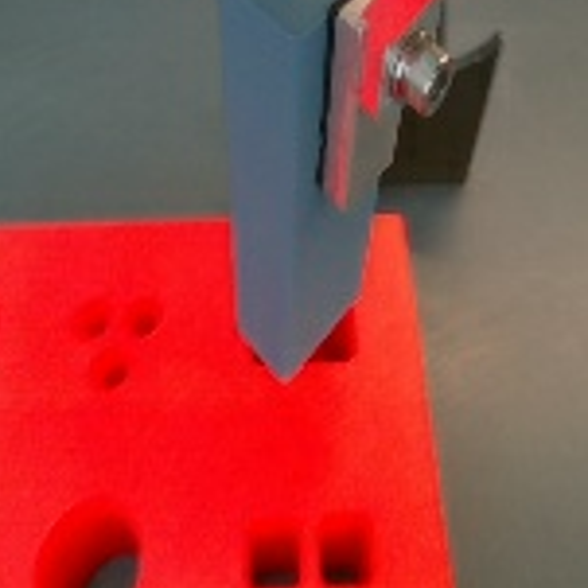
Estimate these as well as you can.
Prompt: For point (508, 344) and point (344, 146), which is farther from the camera?
Response: point (508, 344)

Prompt: Using depth, how far is point (403, 426) from point (149, 453)? I need it in inches. Digits only.
Response: 3.7

Prompt: Seen from the camera, which is farther off, point (68, 235) or point (274, 173)?
Response: point (68, 235)

Prompt: Point (149, 453): less than 20 in from camera? Write 1 for yes and 0 for no.
Response: 1

